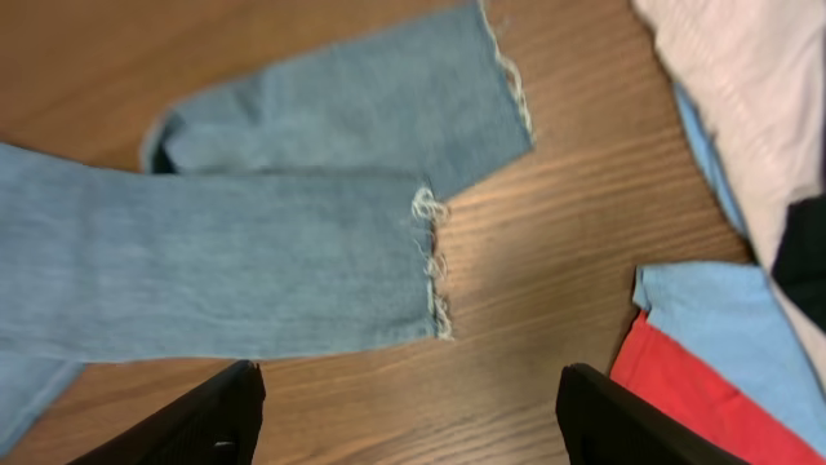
The black garment located at (x=798, y=271) is to the right of the end effector, true?

yes

Distance from the jaw tips to the black garment located at (x=798, y=271) along the approach axis? Reply in plain English.

Looking down the gripper's axis, the fingertips are behind the black garment located at (x=798, y=271) by 146 mm.

